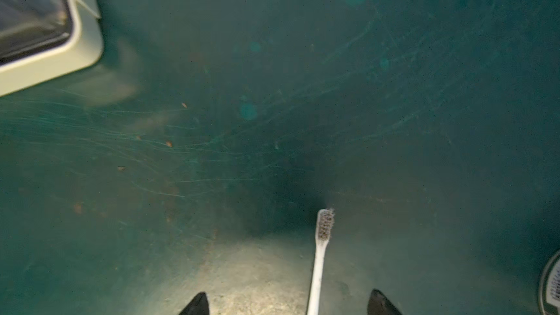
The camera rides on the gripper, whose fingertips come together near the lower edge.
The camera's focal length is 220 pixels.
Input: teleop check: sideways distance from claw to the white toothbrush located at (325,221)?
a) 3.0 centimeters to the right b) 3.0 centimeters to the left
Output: a
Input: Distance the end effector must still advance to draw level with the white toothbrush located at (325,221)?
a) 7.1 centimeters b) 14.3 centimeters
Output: a
